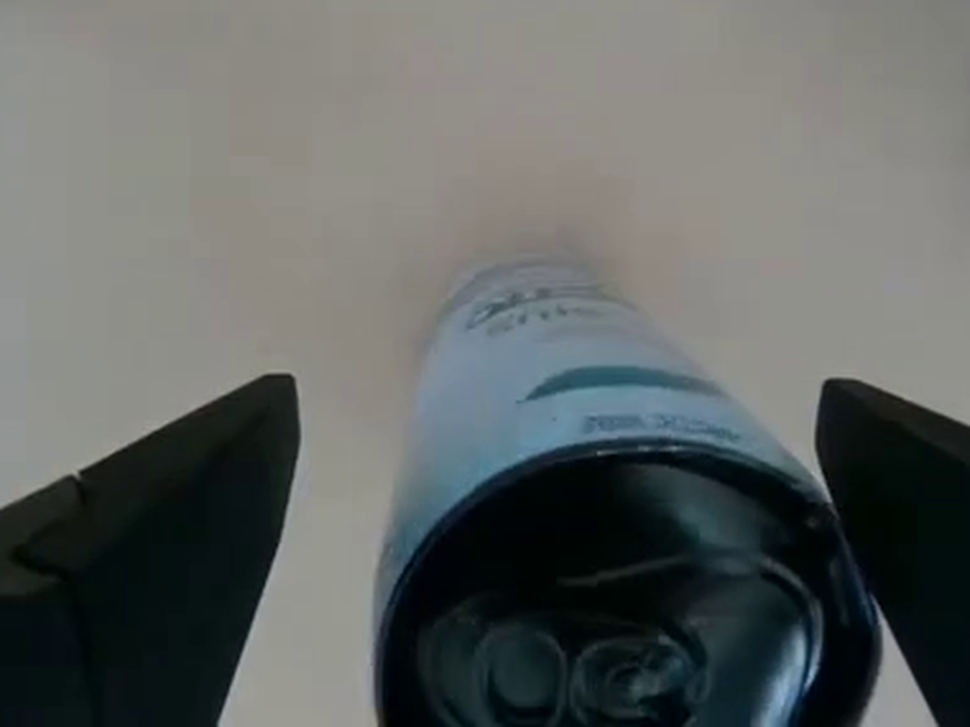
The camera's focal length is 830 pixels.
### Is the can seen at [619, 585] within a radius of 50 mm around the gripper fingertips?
Yes.

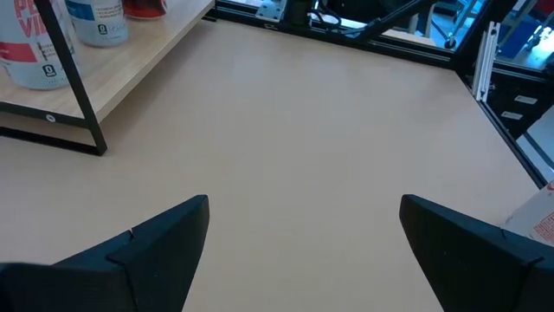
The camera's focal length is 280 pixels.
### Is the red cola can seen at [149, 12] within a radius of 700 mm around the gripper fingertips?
Yes.

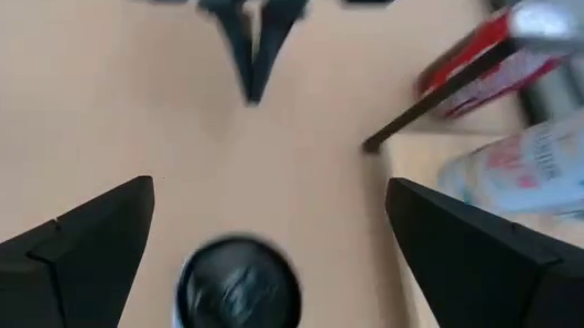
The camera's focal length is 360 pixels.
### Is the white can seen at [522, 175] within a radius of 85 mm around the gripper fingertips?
No.

